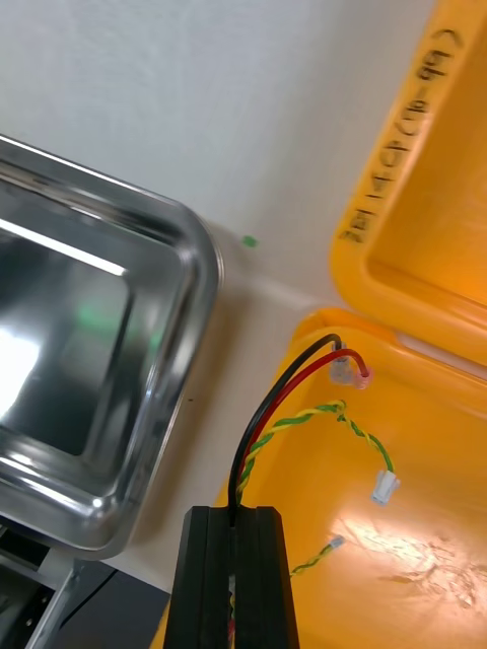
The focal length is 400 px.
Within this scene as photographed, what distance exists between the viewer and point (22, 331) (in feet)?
0.90

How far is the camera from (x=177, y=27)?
0.21 meters

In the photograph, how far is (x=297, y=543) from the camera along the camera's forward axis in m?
0.28

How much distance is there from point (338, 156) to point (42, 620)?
69.6 centimetres

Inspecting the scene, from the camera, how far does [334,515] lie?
0.891 feet

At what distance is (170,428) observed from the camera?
24.0cm

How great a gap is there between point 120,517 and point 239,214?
21.9 centimetres

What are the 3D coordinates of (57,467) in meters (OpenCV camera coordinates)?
(-0.135, 0.109, 0.302)

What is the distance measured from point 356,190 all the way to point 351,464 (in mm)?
180

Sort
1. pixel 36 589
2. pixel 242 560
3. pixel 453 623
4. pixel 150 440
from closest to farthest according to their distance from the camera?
pixel 242 560, pixel 150 440, pixel 453 623, pixel 36 589

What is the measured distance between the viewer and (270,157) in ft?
0.72

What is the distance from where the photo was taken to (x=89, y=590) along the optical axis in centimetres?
73.9

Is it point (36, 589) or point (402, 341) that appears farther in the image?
point (36, 589)

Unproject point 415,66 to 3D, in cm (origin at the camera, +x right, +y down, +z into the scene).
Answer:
(6.4, -9.1, 14.0)

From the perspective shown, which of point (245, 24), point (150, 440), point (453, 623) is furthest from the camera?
point (453, 623)

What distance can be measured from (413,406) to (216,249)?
5.94 inches

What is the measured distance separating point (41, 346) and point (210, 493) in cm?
15.9

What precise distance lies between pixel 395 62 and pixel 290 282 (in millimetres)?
123

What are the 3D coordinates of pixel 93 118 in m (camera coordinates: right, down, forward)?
(-0.081, -0.119, 0.229)

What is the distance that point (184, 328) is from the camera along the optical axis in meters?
0.23

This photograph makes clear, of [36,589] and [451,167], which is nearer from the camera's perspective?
[451,167]

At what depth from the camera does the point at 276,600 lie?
7.8cm
